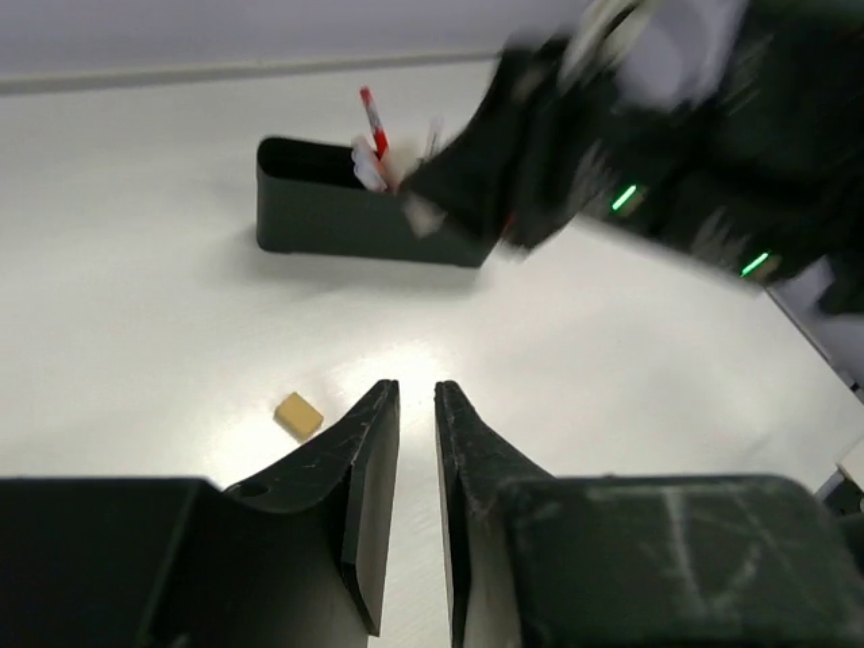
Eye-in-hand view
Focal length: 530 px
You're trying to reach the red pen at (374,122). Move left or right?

Easy: left.

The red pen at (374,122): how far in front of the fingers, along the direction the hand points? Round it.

33 cm in the pointing direction.

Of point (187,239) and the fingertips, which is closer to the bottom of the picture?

The fingertips are closer to the bottom edge than point (187,239).

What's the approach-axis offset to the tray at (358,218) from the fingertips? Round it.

The tray at (358,218): 28 cm.

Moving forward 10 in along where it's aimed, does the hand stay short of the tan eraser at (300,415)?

No

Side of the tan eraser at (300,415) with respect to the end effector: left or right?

Pretty sure it's left.

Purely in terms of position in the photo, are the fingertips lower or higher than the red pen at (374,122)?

The fingertips are lower in the photo.

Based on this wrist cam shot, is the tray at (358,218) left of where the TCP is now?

Yes

